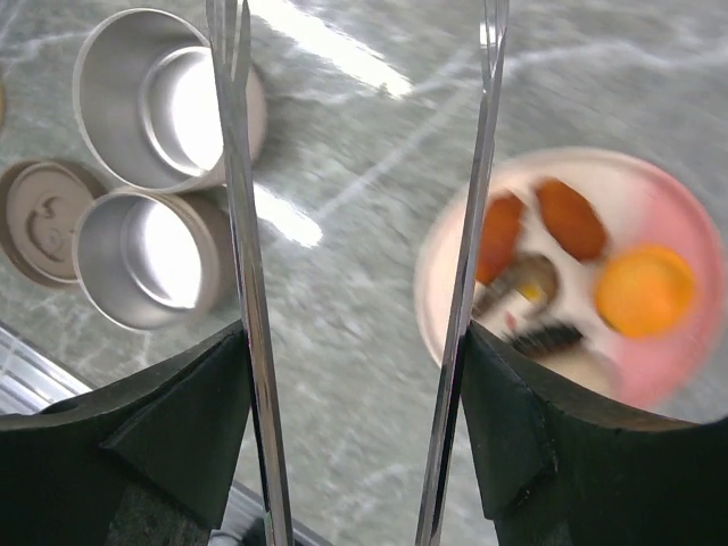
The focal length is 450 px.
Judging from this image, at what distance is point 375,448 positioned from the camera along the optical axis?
0.397m

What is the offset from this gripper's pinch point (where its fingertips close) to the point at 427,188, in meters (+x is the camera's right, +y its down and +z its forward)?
(0.046, -0.080, 0.186)

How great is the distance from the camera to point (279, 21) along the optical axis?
326 mm

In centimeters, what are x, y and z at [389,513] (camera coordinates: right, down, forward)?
(1.6, 22.5, 41.1)

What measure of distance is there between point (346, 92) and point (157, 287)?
238mm

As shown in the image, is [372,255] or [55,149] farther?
[55,149]

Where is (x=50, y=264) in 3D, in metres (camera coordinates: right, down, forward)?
(-0.296, -0.006, 0.406)

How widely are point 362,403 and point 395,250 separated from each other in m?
0.139

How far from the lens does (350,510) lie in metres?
0.419

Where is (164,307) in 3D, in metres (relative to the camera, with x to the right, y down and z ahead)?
(-0.188, 0.034, 0.402)

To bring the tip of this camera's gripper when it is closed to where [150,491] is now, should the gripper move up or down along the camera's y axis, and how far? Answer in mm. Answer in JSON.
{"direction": "down", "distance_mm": 20}

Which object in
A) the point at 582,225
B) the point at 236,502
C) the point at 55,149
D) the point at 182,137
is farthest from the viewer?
the point at 236,502

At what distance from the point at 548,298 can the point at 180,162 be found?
0.304m

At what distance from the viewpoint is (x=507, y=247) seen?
0.312m

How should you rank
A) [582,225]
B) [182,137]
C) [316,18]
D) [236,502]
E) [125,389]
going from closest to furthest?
[125,389] → [582,225] → [316,18] → [182,137] → [236,502]

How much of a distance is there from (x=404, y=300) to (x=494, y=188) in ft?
0.364

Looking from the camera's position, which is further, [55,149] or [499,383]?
[55,149]

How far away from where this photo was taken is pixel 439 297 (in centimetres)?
34.3

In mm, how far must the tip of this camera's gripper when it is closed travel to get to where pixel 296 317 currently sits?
241

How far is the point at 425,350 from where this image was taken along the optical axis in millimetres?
366

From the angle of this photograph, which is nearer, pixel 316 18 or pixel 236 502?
pixel 316 18

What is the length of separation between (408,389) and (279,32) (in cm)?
29.8

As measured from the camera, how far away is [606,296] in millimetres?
295

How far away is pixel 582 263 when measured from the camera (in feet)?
1.025

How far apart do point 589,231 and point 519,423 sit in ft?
0.829

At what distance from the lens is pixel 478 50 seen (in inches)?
12.04

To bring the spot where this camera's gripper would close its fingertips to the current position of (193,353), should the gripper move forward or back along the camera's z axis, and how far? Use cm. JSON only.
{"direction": "back", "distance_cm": 4.0}
